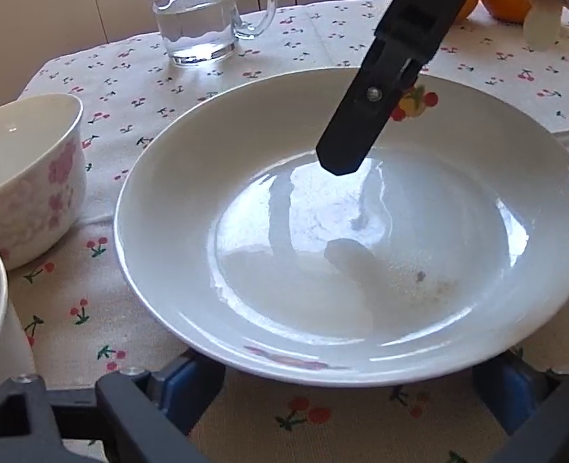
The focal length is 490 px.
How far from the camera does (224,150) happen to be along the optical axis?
0.694ft

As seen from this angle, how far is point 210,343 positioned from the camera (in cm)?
12.9

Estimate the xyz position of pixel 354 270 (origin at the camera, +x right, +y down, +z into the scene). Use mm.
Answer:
(25, 14, 175)

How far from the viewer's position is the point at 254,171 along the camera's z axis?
8.44 inches

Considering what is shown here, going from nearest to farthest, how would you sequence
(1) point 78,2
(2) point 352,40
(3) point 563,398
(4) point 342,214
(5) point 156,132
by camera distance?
1. (3) point 563,398
2. (4) point 342,214
3. (5) point 156,132
4. (2) point 352,40
5. (1) point 78,2

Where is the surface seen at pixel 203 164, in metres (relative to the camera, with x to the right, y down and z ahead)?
(-0.034, -0.027, 0.203)

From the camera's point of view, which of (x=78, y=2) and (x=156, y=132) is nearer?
(x=156, y=132)

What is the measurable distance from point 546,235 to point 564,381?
0.089 m

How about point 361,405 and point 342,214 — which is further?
point 342,214

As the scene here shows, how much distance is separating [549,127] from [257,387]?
220mm

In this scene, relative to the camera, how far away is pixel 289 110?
22.5 centimetres

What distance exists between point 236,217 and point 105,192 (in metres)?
0.105

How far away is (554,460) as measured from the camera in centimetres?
6.0

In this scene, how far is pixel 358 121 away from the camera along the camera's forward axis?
0.566 ft

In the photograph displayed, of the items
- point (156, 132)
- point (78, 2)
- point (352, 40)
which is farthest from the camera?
point (78, 2)

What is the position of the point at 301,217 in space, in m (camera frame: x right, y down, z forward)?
(0.006, -0.006, 0.195)

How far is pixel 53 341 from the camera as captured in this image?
0.623 feet

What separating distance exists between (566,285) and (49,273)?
213mm

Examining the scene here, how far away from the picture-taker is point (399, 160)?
220 mm

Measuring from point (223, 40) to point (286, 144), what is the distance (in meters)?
0.193

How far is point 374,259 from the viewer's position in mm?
178

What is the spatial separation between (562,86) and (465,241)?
7.56 inches

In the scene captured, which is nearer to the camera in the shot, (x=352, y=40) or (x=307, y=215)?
(x=307, y=215)
